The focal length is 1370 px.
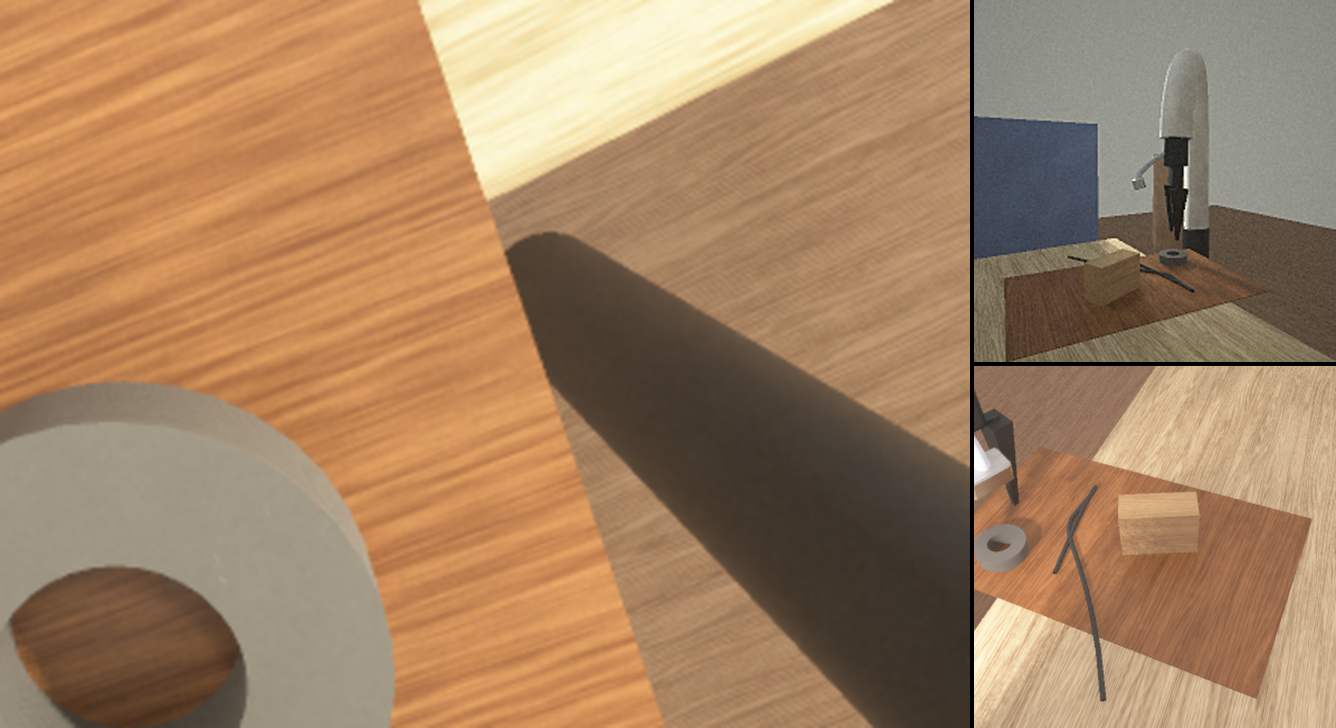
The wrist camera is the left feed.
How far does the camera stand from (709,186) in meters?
1.078

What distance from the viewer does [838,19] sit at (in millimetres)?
181

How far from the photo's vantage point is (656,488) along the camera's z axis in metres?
0.682

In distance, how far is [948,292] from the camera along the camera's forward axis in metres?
1.133

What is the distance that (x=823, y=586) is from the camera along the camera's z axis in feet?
1.640

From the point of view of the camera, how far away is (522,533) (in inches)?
7.37
